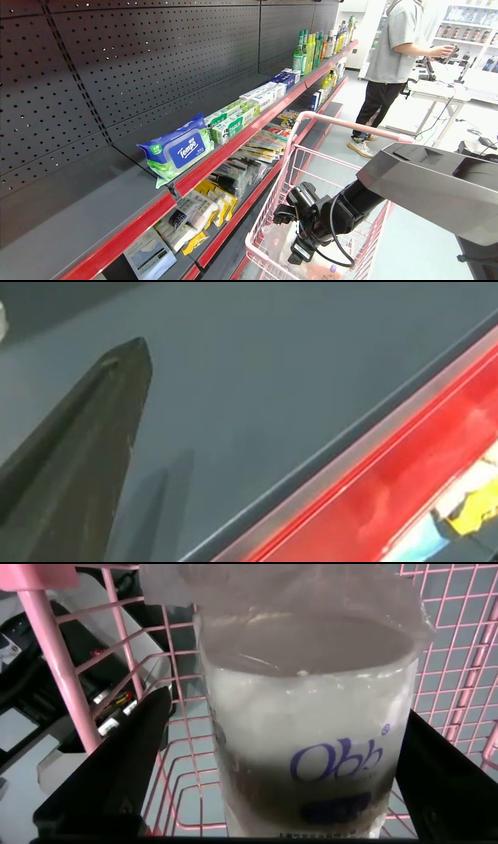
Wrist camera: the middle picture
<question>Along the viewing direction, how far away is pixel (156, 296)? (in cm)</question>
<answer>27.4 cm</answer>
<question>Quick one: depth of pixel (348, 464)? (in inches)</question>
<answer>7.4 in</answer>
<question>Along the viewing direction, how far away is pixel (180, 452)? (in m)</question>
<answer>0.209 m</answer>
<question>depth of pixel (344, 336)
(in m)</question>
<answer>0.246 m</answer>
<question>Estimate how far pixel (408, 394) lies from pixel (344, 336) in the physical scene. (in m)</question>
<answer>0.046 m</answer>
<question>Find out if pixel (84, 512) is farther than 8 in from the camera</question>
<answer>no</answer>
